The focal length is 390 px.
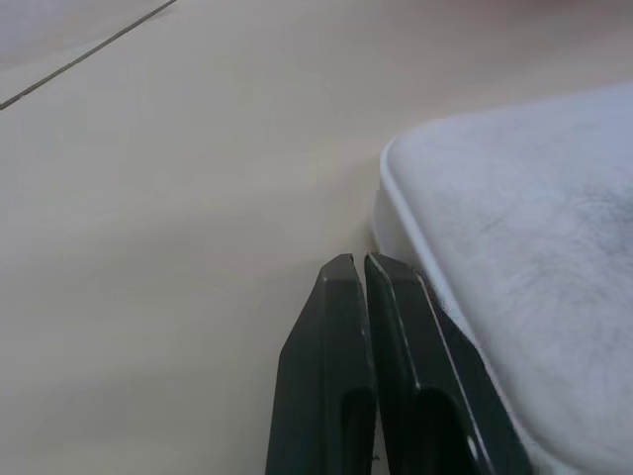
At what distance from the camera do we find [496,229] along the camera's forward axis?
0.080 meters

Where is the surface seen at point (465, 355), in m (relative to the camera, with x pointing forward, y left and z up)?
(0.062, -0.024, -0.019)

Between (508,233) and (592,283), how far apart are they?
0.056 feet

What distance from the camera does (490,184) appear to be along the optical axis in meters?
0.088

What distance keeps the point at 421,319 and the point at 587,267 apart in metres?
0.035

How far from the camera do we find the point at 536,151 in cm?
9.4

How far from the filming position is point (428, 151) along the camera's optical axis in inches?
3.78

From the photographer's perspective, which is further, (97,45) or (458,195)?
(97,45)

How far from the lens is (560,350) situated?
2.53 inches

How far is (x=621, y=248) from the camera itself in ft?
0.242

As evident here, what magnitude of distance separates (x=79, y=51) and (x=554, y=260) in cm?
26.8

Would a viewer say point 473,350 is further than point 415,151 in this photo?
No

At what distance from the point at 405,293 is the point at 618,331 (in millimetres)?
36

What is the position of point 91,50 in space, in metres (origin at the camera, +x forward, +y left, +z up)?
(0.228, 0.133, 0.111)

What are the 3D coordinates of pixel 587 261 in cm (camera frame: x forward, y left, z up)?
(7.3, -5.2, -0.4)

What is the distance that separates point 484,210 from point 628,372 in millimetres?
38

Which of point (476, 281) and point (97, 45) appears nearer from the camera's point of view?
point (476, 281)

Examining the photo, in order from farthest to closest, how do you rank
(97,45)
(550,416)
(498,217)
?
(97,45) → (498,217) → (550,416)

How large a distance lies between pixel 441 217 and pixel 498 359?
1.21 inches

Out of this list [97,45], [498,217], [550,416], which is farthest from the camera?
[97,45]

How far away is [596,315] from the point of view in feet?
0.221

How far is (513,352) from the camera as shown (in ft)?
0.212

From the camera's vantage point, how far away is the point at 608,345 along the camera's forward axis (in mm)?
64
